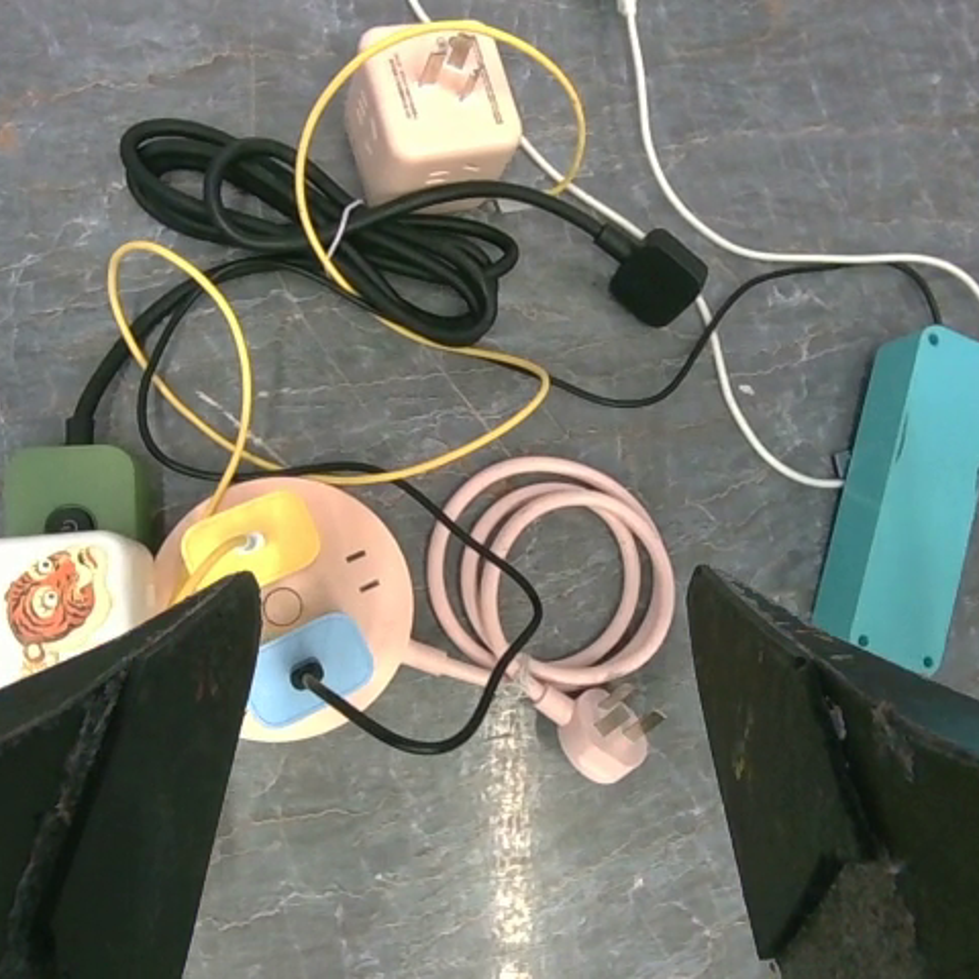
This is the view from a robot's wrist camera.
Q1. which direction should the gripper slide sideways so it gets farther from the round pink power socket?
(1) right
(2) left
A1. 1

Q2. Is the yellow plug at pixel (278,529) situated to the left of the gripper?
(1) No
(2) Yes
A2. 2

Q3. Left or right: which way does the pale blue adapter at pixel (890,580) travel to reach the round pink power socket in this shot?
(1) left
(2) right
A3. 1

